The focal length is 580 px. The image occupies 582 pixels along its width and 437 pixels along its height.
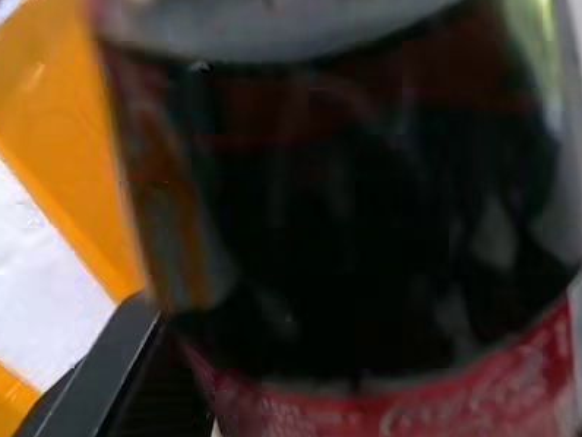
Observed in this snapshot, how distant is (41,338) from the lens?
0.157 m

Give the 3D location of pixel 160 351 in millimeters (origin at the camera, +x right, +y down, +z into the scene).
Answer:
(-15, 15, 67)

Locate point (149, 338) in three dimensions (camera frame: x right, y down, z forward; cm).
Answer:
(-1.6, 1.4, 6.8)

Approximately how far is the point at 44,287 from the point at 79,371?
0.101 meters

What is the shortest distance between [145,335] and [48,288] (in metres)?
0.101

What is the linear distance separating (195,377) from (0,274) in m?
0.094

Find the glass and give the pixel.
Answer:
(372, 266)

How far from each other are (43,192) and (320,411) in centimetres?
12.0

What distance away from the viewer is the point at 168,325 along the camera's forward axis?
0.069 m

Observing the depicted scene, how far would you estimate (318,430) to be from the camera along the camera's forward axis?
0.197 ft

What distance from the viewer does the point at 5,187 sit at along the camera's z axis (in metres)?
0.146

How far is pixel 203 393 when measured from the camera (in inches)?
2.84

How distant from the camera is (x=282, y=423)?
6.3 centimetres

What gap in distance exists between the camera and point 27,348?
0.153 m

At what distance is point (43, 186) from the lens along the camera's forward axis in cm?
15.5
